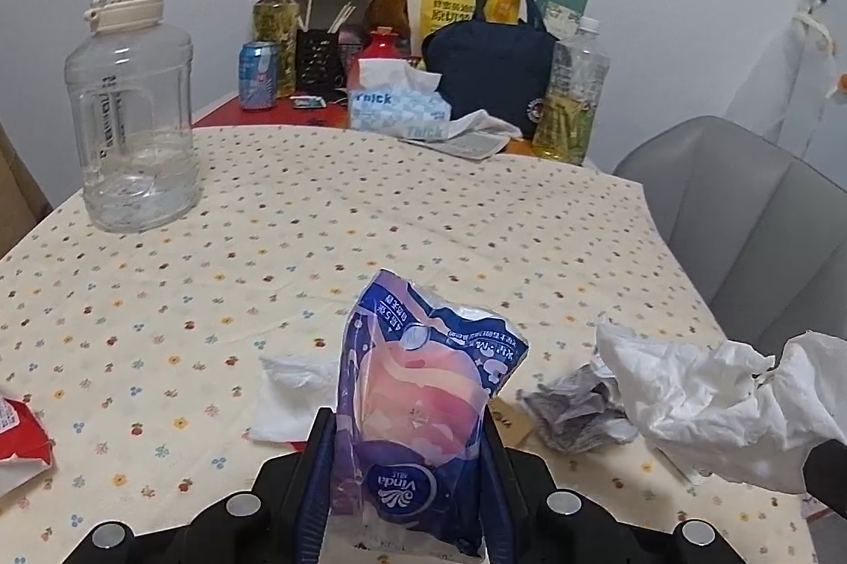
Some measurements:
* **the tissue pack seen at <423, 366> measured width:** 3.7 cm
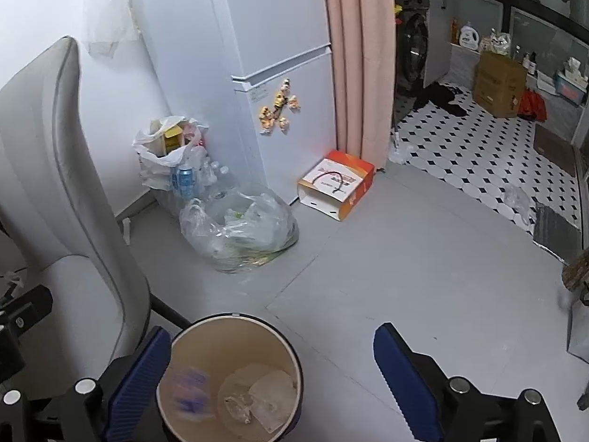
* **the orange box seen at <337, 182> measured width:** 23.2 cm
